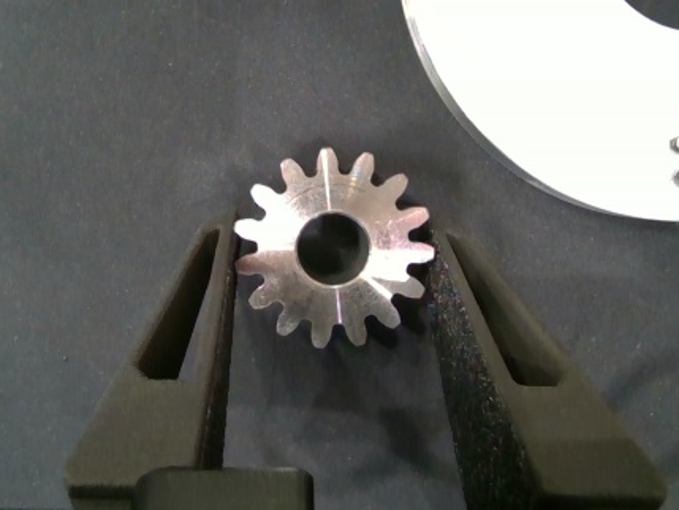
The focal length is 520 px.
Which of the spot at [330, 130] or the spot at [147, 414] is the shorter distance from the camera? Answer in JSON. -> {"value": "spot at [147, 414]"}
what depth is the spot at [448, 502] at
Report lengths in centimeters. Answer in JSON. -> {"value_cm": 14.3}
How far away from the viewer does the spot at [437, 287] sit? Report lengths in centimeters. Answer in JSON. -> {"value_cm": 11.6}
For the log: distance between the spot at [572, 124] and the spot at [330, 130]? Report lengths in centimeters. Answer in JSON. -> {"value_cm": 5.8}
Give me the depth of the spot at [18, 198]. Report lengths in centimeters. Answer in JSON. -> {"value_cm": 12.4}
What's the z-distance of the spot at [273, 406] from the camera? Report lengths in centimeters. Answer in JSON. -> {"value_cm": 13.6}
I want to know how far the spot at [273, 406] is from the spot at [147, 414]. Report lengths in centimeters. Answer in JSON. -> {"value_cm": 7.0}
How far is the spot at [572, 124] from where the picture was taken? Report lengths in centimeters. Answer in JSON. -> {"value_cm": 12.8}
